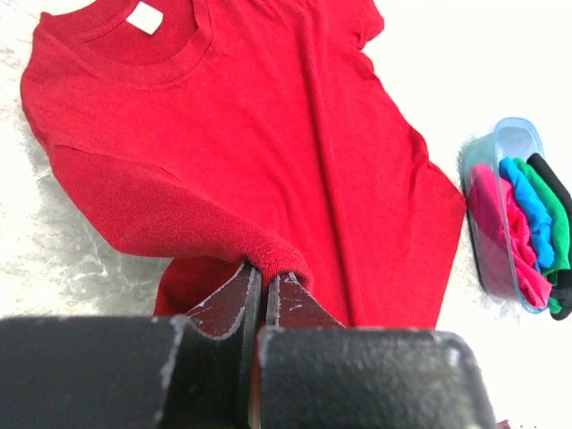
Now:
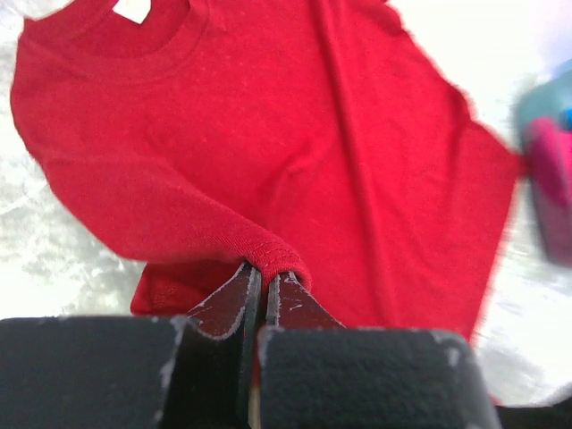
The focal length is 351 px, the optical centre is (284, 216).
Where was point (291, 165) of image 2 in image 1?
[277, 182]
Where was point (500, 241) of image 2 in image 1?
[447, 271]
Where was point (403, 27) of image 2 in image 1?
[373, 73]
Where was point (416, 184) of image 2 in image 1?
[381, 212]
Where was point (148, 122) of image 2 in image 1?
[150, 126]
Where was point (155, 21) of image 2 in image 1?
[165, 35]
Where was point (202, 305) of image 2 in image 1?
on the gripper
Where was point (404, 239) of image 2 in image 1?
[370, 261]
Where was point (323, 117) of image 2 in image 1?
[306, 143]
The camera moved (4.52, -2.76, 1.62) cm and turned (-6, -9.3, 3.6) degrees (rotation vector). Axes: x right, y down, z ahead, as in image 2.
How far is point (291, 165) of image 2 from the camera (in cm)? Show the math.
In image 1: (277, 182)
Lens distortion: small
Corrected for the turn = (277, 182) rotated by (6, 9.3, -3.6) degrees = (331, 143)
Disparity in x = 331 - 291 = 40 px
Pixels from centre = 331 - 284 = 47 px
Depth = (focal length * move right - pixels from centre * move ahead) / disparity = (351 * 4.52 - 47 * 1.62) / 40 = (1586.52 - 76.14) / 40 = 1510.38 / 40 = 37.8 cm
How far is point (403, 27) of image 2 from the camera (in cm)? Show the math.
In image 1: (373, 73)
Lens distortion: small
Corrected for the turn = (373, 73) rotated by (6, 9.3, -3.6) degrees = (432, 10)
Disparity in x = 432 - 403 = 29 px
Pixels from centre = 432 - 284 = 148 px
Depth = (focal length * move right - pixels from centre * move ahead) / disparity = (351 * 4.52 - 148 * 1.62) / 29 = (1586.52 - 239.76) / 29 = 1346.76 / 29 = 46.4 cm
